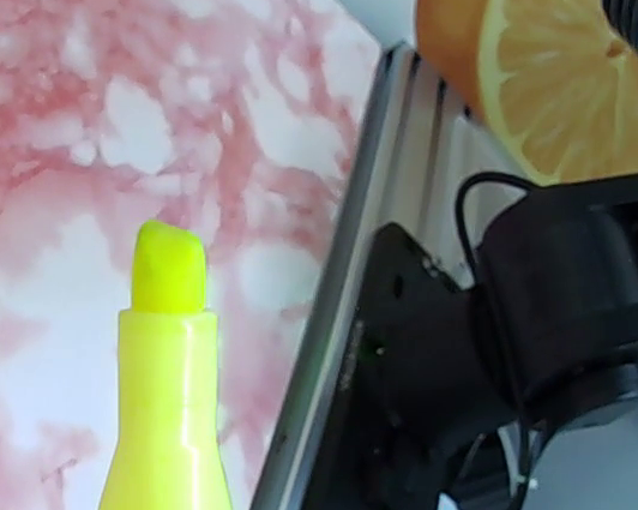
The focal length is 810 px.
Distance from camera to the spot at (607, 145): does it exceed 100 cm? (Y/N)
N

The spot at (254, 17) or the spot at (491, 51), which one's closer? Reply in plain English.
The spot at (254, 17), by the look of it.

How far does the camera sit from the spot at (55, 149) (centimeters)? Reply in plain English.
Depth: 29.8 cm.

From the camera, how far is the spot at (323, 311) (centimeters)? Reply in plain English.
Estimated at 37.2 cm.

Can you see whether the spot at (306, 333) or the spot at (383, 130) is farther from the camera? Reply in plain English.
I'd go with the spot at (383, 130).

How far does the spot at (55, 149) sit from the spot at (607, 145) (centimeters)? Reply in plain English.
47.0 cm or so.

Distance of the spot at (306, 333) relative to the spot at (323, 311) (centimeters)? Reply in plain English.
I'd say 1.8 cm.

